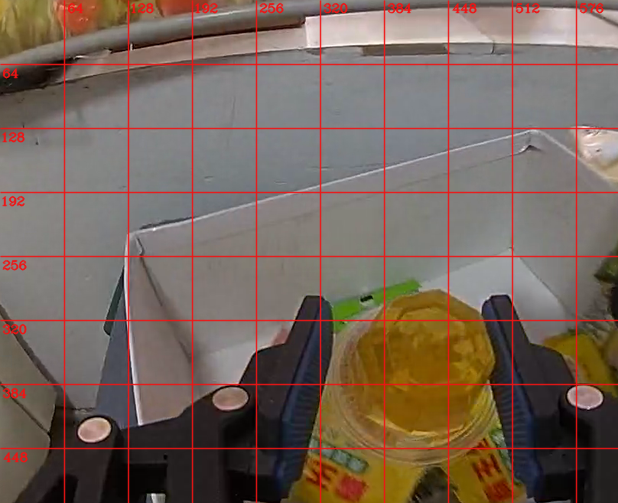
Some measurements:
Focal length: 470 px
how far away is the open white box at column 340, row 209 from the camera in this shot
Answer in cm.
28.6 cm
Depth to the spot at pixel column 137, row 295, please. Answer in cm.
23.5 cm
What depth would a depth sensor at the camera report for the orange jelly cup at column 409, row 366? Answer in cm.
9.6 cm
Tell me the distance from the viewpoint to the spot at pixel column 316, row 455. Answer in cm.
22.8 cm
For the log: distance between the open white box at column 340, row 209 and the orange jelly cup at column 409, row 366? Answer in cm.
19.7 cm
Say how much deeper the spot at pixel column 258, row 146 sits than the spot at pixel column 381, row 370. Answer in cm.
39.6 cm
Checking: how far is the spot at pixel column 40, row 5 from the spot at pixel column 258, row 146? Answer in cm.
27.7 cm
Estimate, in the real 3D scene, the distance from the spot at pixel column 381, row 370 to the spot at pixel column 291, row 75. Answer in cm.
40.0 cm
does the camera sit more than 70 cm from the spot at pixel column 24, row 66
no
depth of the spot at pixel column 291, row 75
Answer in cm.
44.4 cm
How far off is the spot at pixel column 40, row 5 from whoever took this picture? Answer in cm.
34.3 cm
